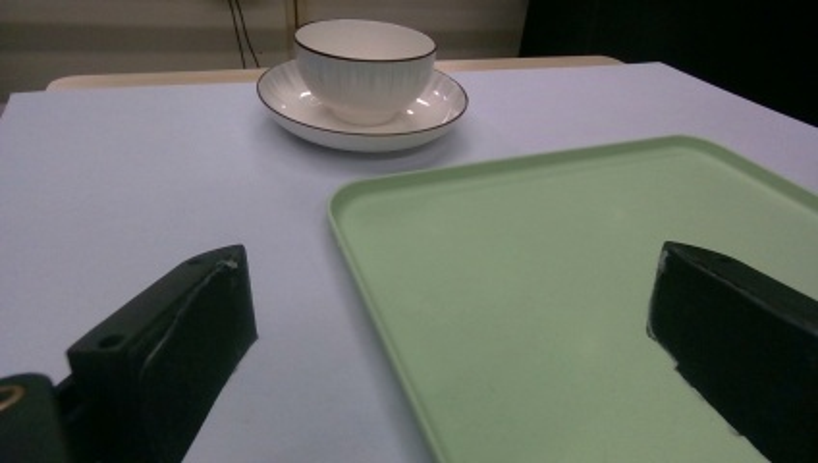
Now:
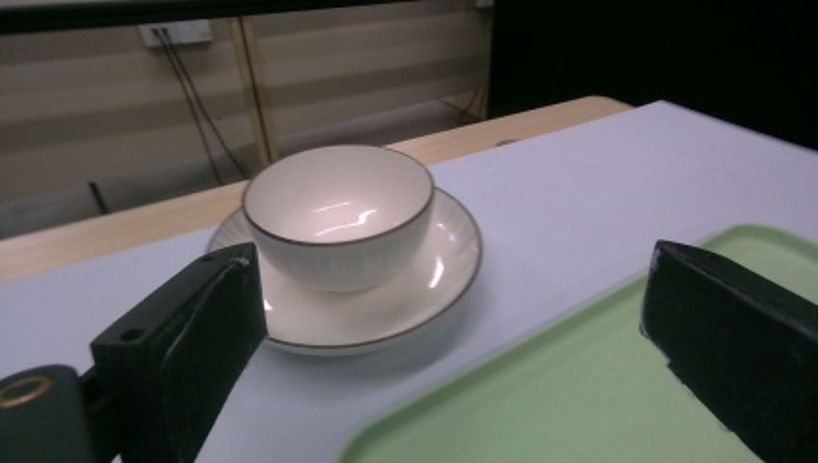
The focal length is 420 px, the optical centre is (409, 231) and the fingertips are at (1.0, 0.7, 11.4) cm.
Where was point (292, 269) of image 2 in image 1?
[323, 80]
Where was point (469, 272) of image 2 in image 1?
[454, 116]
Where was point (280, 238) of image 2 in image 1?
[319, 52]
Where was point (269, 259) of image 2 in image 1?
[305, 75]
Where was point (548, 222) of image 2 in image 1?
[529, 116]
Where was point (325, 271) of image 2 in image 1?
[347, 84]
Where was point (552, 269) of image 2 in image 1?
[522, 140]
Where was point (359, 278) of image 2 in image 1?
[371, 99]
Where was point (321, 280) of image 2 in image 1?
[343, 94]
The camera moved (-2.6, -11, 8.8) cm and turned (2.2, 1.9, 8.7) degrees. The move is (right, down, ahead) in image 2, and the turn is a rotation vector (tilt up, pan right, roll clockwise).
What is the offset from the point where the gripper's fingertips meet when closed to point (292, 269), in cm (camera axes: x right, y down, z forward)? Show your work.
Same point in image 1: (323, 80)
Lens distortion: small
With the camera's turn undone = (323, 80) rotated by (-2.2, -1.9, -8.7) degrees = (289, 112)
Parallax in y = 112 - 269 = -157 px
Pixels from centre = 112 - 231 = -119 px
Depth = (focal length * move down - pixels from centre * move ahead) / parallax = (420 * (-11) - (-119) * 8.8) / (-157) = (-4620 - (-1047.2)) / (-157) = -3572.8 / (-157) = 22.8 cm
Right of the camera = (x - centre x) * depth / focal length = (292 - 409) * 22.8 / 420 = -6.4 cm
Down from the camera = (y - centre y) * depth / focal length = (269 - 231) * 22.8 / 420 = 2.1 cm
From the fingertips = (right, down, depth) - fingertips = (-6.4, 2.1, 22.8) - (1.0, 0.7, 11.4) = (-7.4, 1.4, 11.4) cm
Would closing now pinch that exact spot? no
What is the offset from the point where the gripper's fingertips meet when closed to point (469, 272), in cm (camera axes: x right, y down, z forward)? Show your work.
Same point in image 1: (454, 116)
Lens distortion: small
With the camera's turn undone = (454, 116) rotated by (-2.2, -1.9, -8.7) degrees = (423, 129)
Parallax in y = 129 - 272 = -143 px
Pixels from centre = 129 - 231 = -102 px
Depth = (focal length * move down - pixels from centre * move ahead) / parallax = (420 * (-11) - (-102) * 8.8) / (-143) = (-4620 - (-897.6)) / (-143) = -3722.4 / (-143) = 26.0 cm
Right of the camera = (x - centre x) * depth / focal length = (469 - 409) * 26.0 / 420 = 3.7 cm
Down from the camera = (y - centre y) * depth / focal length = (272 - 231) * 26.0 / 420 = 2.5 cm
From the fingertips = (right, down, depth) - fingertips = (3.7, 2.5, 26.0) - (1.0, 0.7, 11.4) = (2.7, 1.8, 14.6) cm
Would closing now pinch that exact spot? no
